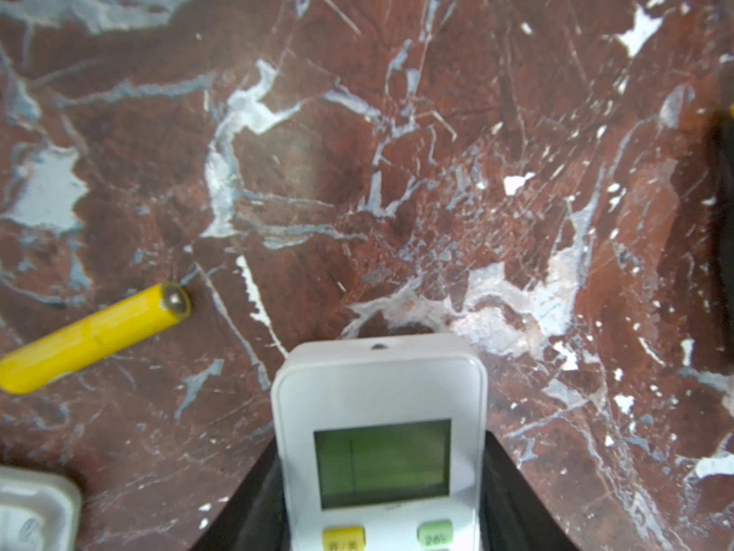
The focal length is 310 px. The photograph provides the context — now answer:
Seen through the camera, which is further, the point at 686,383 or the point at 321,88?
the point at 686,383

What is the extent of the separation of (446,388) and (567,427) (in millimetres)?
65

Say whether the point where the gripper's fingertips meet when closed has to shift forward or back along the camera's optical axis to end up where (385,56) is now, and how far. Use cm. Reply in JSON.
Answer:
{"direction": "back", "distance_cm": 1.7}

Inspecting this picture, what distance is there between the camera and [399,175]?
0.275 ft

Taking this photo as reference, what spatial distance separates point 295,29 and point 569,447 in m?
0.150

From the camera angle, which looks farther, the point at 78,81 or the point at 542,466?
the point at 542,466

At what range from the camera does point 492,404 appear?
0.102 metres

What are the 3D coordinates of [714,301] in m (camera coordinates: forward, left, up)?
(0.099, -0.122, -0.008)

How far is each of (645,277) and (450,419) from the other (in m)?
0.080

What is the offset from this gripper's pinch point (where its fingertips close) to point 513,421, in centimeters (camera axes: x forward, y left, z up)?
(1.0, -4.5, 0.3)

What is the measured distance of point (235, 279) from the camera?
0.087 metres

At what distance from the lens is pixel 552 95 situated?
81 millimetres

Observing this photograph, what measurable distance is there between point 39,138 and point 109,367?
5.5cm

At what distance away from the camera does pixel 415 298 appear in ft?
0.301

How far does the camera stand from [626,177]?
8.7 cm

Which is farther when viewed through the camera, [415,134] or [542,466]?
[542,466]

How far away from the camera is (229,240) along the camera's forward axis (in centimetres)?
8.5

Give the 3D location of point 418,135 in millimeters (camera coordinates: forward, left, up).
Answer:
(82, -14, 35)

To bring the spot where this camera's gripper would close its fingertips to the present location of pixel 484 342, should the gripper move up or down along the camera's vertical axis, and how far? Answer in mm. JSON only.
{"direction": "up", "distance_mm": 31}

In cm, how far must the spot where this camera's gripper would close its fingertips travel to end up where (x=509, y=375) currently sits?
4.6

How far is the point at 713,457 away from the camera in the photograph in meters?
0.115

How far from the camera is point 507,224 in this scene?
8.8 cm

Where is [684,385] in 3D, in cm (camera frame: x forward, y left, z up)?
(10.6, -11.8, -3.8)

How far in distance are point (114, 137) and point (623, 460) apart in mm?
190

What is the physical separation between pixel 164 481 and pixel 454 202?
118 mm
